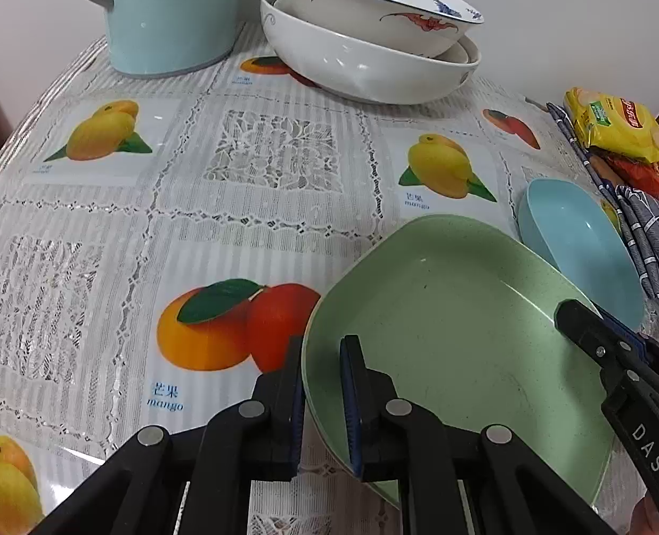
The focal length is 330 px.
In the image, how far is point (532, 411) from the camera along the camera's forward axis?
13.2cm

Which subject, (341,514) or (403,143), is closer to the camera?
(341,514)

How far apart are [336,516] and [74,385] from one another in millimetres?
131

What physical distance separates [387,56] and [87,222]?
20.4 centimetres

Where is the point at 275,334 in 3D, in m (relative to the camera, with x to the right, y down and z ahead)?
(-0.024, 0.030, 0.144)

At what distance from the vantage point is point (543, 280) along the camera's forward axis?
15.0 centimetres

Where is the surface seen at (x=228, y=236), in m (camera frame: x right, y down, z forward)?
(-0.051, -0.016, 0.160)

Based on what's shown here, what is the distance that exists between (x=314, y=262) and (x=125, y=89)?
217mm

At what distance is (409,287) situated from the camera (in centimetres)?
15.7

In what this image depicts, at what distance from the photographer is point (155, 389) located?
0.393 ft

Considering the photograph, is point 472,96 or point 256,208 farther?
point 472,96

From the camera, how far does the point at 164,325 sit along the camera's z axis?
13.3 cm

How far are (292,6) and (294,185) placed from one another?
0.528 ft

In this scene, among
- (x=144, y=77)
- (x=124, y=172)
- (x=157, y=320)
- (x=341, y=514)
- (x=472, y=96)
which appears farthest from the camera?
(x=472, y=96)

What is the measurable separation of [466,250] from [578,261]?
5.64 inches

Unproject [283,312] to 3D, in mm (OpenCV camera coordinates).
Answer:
(-21, 21, 150)

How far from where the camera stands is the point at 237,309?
145mm

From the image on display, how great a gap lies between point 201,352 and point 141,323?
0.105ft

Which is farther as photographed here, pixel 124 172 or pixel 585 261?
pixel 585 261

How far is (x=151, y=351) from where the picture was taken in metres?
0.127

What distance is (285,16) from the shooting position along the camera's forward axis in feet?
0.552

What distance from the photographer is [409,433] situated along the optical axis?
0.221ft

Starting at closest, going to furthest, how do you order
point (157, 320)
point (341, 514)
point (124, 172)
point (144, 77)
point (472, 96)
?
point (341, 514)
point (157, 320)
point (124, 172)
point (144, 77)
point (472, 96)
